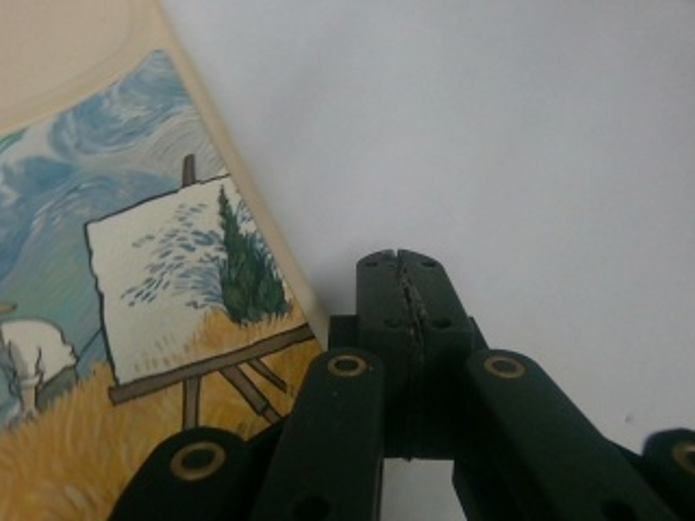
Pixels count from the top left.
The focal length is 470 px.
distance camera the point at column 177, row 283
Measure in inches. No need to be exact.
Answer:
5
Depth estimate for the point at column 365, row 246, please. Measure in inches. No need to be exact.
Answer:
5
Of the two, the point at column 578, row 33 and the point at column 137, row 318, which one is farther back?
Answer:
point at column 578, row 33
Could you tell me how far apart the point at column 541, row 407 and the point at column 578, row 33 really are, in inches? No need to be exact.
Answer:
5
